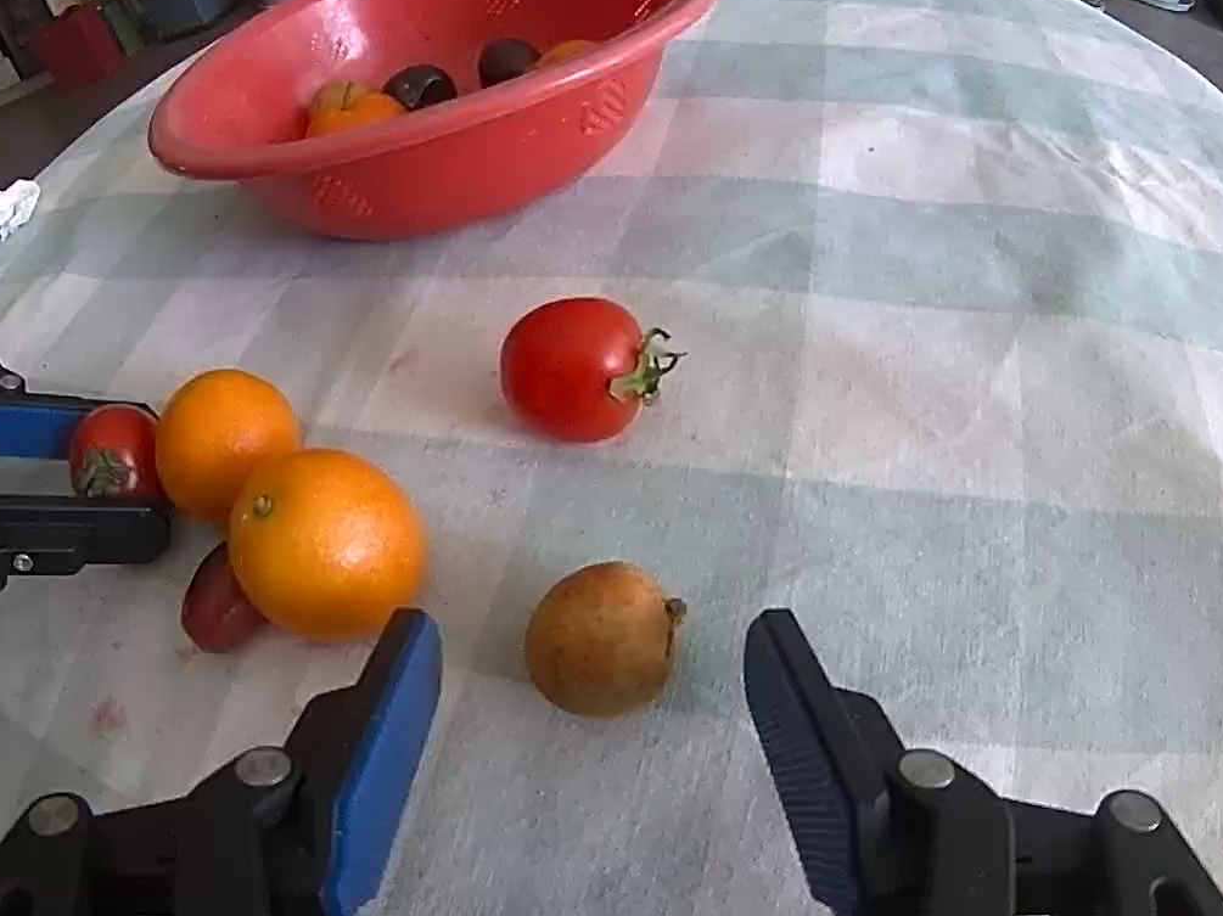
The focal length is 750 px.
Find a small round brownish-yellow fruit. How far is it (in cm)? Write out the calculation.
Location: (600, 633)
Edges: (582, 715), (620, 562)
Apparent size = √((620 - 582)² + (715 - 562)²) = 158 px
Real size ≈ 2.7 cm
Distance = focal length · real size / apparent size = 750 · 2.7 / 158 = 12.8 cm
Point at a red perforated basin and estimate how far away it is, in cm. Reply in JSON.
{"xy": [478, 155], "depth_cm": 18.0}
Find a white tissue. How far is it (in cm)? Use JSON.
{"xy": [6, 209], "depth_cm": 30.6}
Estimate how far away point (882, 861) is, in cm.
6.7
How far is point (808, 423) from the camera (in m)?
0.16
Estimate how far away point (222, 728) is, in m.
0.14
